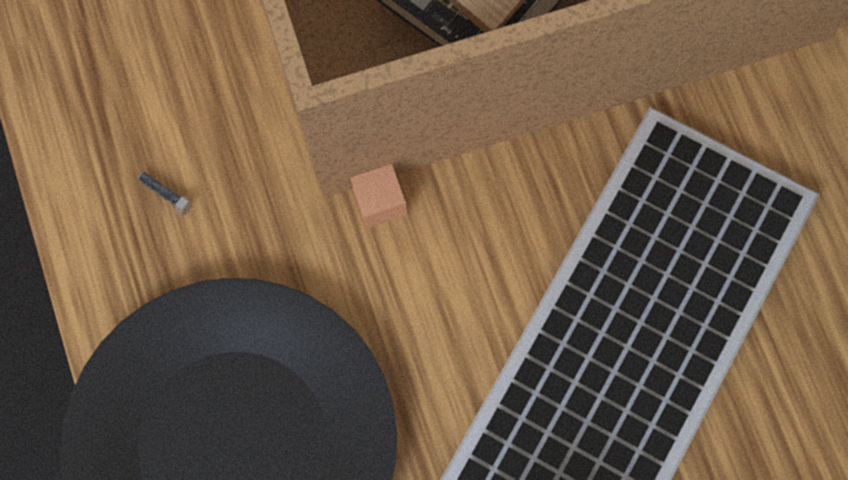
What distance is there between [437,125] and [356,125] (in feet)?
0.23

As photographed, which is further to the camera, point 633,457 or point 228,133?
point 228,133

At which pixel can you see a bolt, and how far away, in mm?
(167,194), 950 mm

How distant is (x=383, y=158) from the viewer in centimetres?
91.9

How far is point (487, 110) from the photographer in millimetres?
895

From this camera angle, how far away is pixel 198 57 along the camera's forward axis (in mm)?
987

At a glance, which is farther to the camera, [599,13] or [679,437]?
[679,437]

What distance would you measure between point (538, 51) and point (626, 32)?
5.9 cm

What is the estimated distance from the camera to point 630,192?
93.9 cm

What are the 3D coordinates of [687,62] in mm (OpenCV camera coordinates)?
(179, -120, 931)

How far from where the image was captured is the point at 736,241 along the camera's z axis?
0.93 metres

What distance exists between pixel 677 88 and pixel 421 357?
0.868 feet

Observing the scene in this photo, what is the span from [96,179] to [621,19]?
387 mm

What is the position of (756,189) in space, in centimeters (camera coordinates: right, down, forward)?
(22.6, -3.4, 93.5)

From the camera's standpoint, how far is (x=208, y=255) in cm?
94.8

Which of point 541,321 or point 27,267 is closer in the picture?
point 541,321

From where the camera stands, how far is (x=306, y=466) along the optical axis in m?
0.90

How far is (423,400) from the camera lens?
919 millimetres
